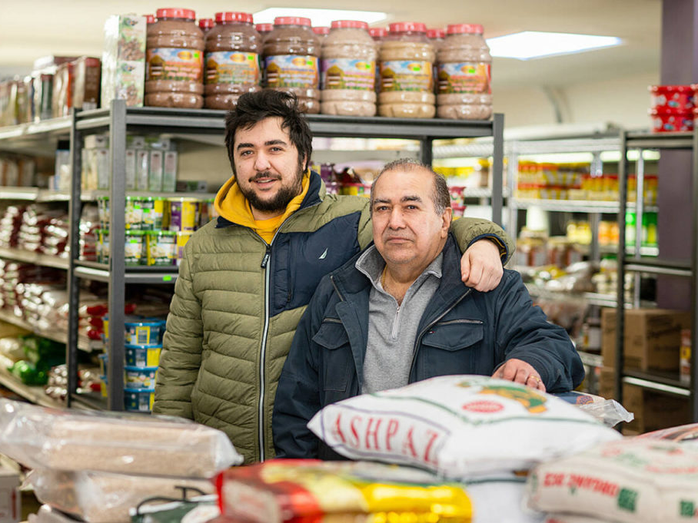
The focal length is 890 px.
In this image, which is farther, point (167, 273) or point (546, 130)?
point (546, 130)

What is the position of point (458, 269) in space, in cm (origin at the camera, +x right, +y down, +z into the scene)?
(28, 2, 224)

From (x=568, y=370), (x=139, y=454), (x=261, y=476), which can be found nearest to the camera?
(x=261, y=476)

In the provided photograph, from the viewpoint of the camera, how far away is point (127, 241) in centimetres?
368

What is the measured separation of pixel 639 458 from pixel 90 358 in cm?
385

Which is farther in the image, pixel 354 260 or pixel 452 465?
pixel 354 260

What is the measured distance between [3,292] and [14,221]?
21.1 inches

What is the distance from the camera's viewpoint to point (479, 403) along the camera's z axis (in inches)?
58.2

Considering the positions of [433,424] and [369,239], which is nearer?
[433,424]

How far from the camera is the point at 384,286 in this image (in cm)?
230

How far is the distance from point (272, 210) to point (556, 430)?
1441 millimetres

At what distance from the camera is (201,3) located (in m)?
6.54

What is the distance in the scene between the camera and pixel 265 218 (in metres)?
2.74

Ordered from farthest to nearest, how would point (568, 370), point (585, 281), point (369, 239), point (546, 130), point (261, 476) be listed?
1. point (546, 130)
2. point (585, 281)
3. point (369, 239)
4. point (568, 370)
5. point (261, 476)

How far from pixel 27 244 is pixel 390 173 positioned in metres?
3.73

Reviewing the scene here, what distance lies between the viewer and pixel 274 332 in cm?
261

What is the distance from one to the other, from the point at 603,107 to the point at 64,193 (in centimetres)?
747

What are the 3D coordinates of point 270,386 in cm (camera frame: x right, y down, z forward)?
(-23, 37, 261)

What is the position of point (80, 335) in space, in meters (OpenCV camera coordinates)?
(-1.29, 0.36, 4.23)

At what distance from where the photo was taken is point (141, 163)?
390 cm

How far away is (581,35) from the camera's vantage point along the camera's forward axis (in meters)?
7.60

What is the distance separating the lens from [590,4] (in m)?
6.36

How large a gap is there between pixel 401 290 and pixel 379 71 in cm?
180
